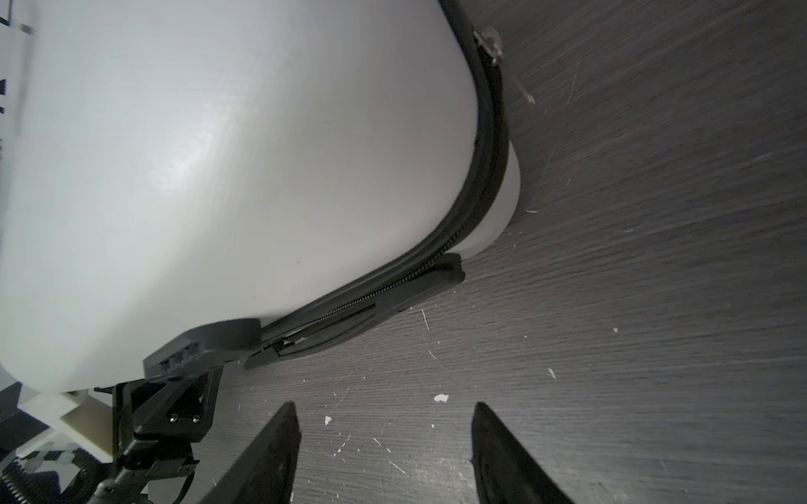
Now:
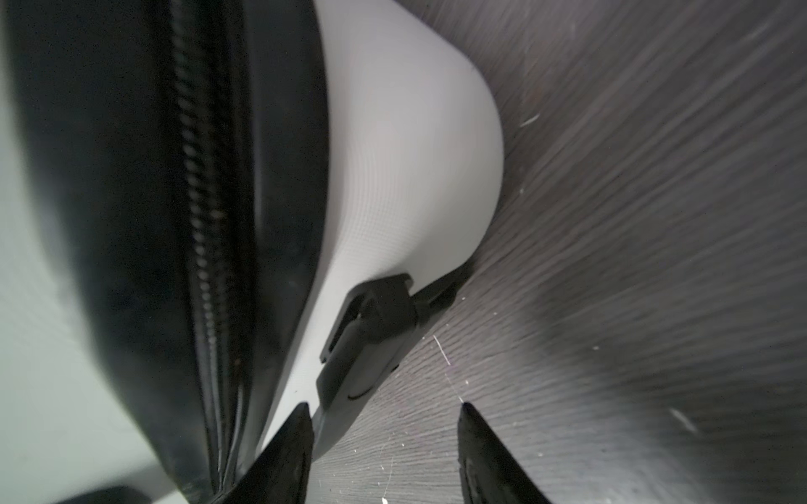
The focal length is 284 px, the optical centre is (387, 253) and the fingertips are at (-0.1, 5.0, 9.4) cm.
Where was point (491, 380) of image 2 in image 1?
[457, 343]
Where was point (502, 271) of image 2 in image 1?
[486, 284]
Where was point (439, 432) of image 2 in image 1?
[403, 371]
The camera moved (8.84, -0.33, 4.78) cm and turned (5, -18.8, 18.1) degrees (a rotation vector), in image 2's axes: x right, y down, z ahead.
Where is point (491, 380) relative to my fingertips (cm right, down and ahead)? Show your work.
In image 1: (457, 343)
Lens distortion: small
With the camera's turn undone = (457, 343) rotated by (-5, 18.8, -18.1) degrees = (608, 341)
Shift in x = 608 - 491 = 117 px
Pixels from centre = 608 - 387 = 221 px
Depth = (focal length * move right - pixels from centre * move ahead) / shift = (284 * 8.84 - 221 * 4.78) / 117 = (2510.56 - 1056.38) / 117 = 1454.18 / 117 = 12.4 cm
Right of the camera: about 4.6 cm
Down from the camera: about 5.2 cm
From the fingertips = (right, down, depth) - fingertips = (4.6, 5.2, 12.4) - (-0.1, 5.0, 9.4) = (4.7, 0.2, 3.0) cm
Would the fingertips close on that exact spot? no
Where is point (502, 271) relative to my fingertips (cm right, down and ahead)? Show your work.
In image 1: (486, 284)
Lens distortion: small
With the camera's turn undone = (486, 284) rotated by (-5, 18.8, -18.1) degrees = (620, 262)
Shift in x = 620 - 502 = 118 px
Pixels from centre = 620 - 387 = 233 px
Depth = (focal length * move right - pixels from centre * move ahead) / shift = (284 * 8.84 - 233 * 4.78) / 118 = (2510.56 - 1113.74) / 118 = 1396.82 / 118 = 11.8 cm
Right of the camera = (x - centre x) * depth / focal length = (502 - 387) * 11.8 / 284 = 4.8 cm
Down from the camera = (y - centre y) * depth / focal length = (271 - 253) * 11.8 / 284 = 0.7 cm
From the fingertips = (right, down, depth) - fingertips = (4.8, 0.7, 11.8) - (-0.1, 5.0, 9.4) = (4.9, -4.3, 2.4) cm
Would the fingertips close on that exact spot? no
